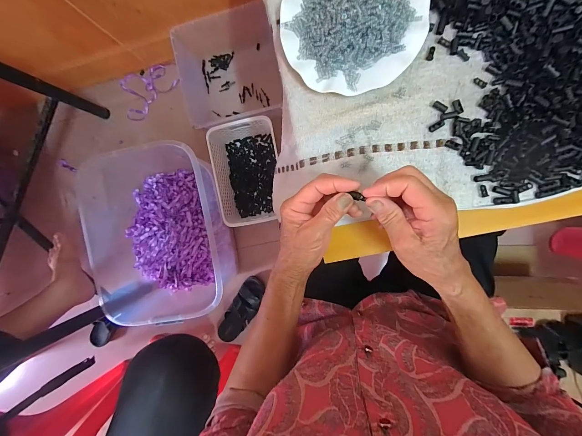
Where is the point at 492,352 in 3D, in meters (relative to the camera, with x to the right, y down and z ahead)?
(0.222, 0.148, 0.282)

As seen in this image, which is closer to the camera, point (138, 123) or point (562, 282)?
point (562, 282)

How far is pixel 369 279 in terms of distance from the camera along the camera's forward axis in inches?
20.62

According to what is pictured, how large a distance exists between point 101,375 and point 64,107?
939 millimetres

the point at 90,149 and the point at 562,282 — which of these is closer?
the point at 562,282

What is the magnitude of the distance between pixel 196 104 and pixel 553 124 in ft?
2.733

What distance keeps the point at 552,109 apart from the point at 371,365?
0.365 m

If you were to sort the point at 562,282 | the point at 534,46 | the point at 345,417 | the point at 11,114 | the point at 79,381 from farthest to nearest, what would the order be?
the point at 11,114
the point at 79,381
the point at 562,282
the point at 534,46
the point at 345,417

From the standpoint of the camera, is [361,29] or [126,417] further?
[126,417]

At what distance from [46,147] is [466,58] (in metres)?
1.199

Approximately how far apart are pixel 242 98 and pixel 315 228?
0.742m

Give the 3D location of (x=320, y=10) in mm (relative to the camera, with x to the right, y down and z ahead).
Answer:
(38, -263, 323)

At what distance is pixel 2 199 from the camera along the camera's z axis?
34.30 inches

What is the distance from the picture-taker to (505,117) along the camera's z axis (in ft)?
1.068

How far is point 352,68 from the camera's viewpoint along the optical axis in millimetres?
344

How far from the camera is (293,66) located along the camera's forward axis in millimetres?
344

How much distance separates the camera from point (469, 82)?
13.16 inches

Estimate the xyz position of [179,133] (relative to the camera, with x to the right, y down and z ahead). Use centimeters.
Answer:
(-39.0, -29.7, 89.0)

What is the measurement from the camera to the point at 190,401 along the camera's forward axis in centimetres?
42.7

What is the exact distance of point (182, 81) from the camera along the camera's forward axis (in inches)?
29.78

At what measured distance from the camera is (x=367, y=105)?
344 mm

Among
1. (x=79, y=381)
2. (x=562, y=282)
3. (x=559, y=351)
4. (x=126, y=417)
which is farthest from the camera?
(x=79, y=381)

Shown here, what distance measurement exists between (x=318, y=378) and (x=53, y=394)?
972 mm
